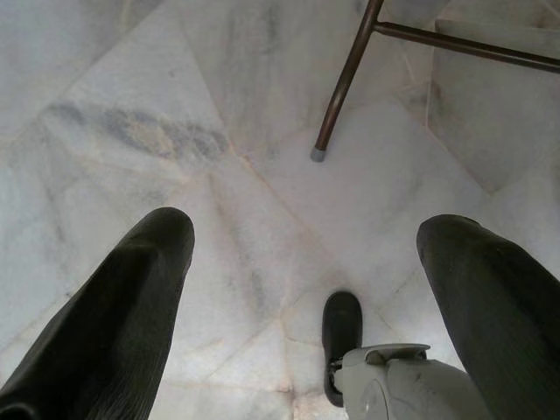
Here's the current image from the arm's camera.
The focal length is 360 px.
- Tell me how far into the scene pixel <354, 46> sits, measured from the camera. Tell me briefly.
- 54.4 centimeters or so.
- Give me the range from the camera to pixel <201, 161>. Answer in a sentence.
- The camera is 68.1 centimeters from pixel <201, 161>.
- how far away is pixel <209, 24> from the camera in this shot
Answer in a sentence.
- It's 70.2 centimeters away.
